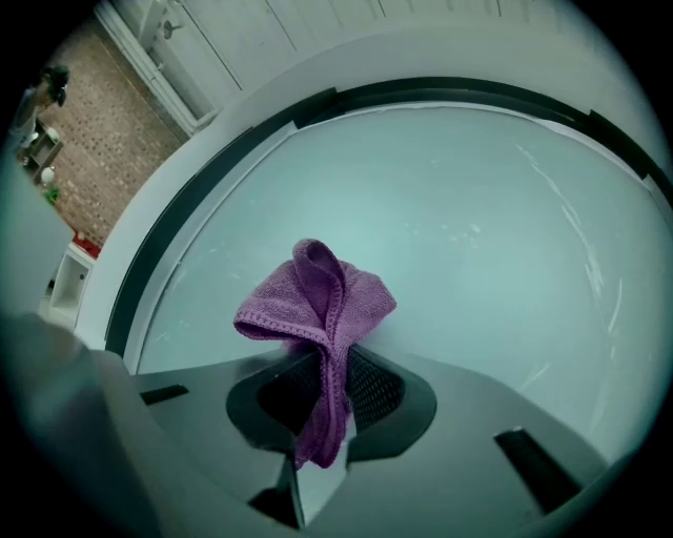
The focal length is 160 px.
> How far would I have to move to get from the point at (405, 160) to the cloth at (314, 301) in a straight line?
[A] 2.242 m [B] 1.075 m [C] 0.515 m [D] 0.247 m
D
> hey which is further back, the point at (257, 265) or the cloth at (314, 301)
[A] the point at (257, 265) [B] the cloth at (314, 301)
A
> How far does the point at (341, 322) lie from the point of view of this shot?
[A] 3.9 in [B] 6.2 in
A
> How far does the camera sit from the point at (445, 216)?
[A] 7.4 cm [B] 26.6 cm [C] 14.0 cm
C
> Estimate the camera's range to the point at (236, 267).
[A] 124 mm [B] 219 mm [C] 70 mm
B
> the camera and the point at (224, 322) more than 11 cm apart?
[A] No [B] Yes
B
